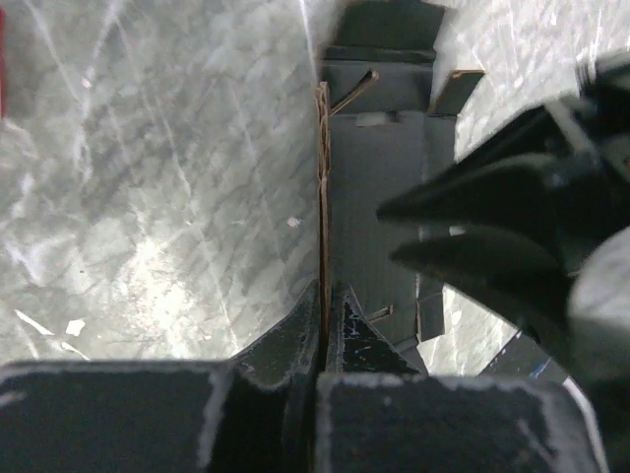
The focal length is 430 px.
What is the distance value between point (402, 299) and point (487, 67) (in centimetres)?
15.5

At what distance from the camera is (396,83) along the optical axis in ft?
0.726

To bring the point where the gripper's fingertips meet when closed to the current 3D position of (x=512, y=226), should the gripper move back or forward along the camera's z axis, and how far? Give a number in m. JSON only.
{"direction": "back", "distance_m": 0.033}

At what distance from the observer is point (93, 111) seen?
0.179 m

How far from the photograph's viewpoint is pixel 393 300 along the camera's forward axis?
0.849 ft

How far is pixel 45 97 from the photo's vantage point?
17.0 centimetres

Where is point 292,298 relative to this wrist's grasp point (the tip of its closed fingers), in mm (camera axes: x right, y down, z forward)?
(-19, 17, 97)

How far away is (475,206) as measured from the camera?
4.98 inches

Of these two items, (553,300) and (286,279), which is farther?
(286,279)

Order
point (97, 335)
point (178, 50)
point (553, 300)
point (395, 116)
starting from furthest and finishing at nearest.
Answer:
point (395, 116), point (97, 335), point (178, 50), point (553, 300)

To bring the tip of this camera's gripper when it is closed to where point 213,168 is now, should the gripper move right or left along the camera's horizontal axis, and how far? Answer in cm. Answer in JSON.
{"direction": "left", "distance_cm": 5.4}

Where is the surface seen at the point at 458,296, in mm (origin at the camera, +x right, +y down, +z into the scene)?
(107, 45, 310)

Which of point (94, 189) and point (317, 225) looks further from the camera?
point (317, 225)

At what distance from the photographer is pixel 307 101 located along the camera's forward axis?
0.216m

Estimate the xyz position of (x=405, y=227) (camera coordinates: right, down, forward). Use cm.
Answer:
(5.4, -0.5, 24.9)

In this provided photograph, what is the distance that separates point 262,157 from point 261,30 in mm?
58

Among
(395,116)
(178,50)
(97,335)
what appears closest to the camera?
(178,50)

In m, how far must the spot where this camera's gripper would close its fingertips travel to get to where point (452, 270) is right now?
0.046

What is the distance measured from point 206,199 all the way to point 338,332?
0.432 ft

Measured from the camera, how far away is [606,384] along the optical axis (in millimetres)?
86

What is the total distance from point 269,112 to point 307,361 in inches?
6.08

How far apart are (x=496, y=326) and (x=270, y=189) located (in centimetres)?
23.5

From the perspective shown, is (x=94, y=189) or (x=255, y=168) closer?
(x=94, y=189)

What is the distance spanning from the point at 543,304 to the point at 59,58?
192mm

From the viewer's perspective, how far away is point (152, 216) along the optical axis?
7.87 inches

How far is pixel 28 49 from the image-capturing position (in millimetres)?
164

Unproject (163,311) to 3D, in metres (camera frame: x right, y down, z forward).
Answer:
(-0.074, 0.037, 0.216)
